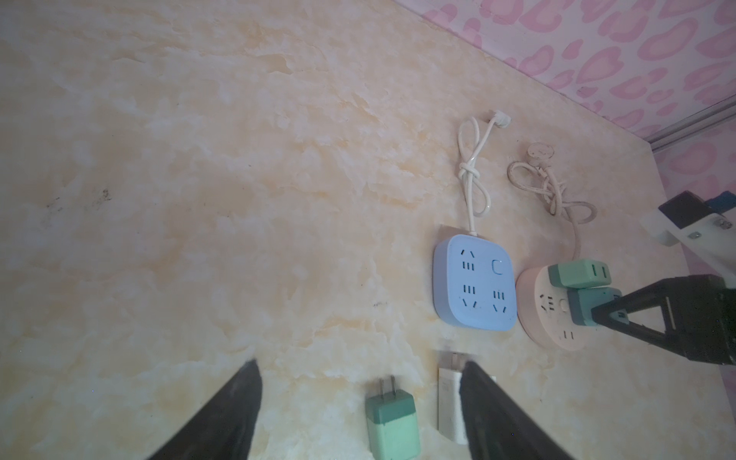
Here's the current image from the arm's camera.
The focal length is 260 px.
Prompt: In image coordinates where y increases downward, which object has the bigger y value: the teal plug at (x=584, y=299) or the green plug at (x=389, y=408)?
Response: the green plug

Prompt: To list the green plug at (x=389, y=408) after the teal plug at (x=584, y=299) when naming things across the image from one edge to the other, which edge, left or right, do you begin at?
Response: right

Prompt: Going to the teal plug at (x=584, y=299) after the green plug at (x=389, y=408), would the gripper head right or left?
Response: right

